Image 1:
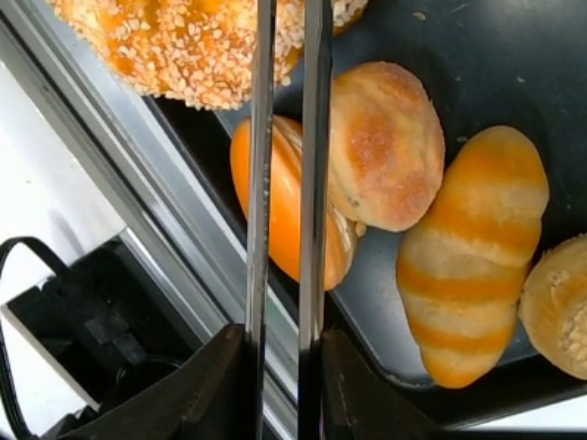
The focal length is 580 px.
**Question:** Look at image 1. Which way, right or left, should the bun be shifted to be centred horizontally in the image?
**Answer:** left

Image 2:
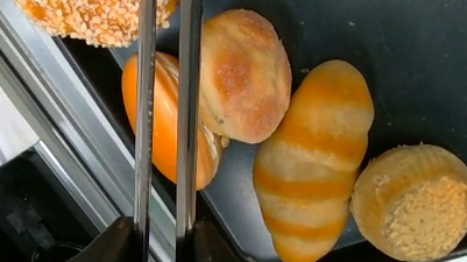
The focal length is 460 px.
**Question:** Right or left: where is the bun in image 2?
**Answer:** right

